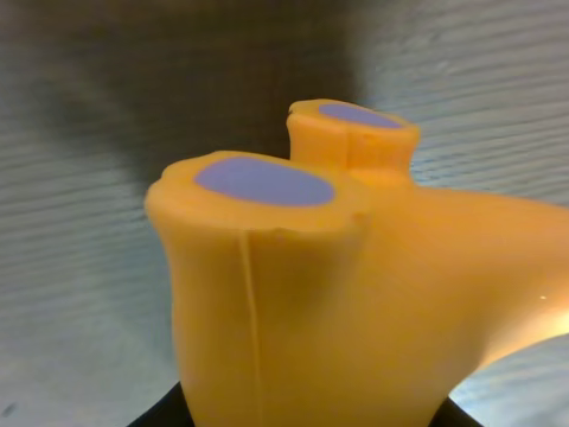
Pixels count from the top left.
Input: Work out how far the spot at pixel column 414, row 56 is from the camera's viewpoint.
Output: About 10.2 cm.
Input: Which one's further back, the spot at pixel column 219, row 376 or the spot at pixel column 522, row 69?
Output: The spot at pixel column 522, row 69.
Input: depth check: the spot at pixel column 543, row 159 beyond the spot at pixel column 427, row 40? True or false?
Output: True.
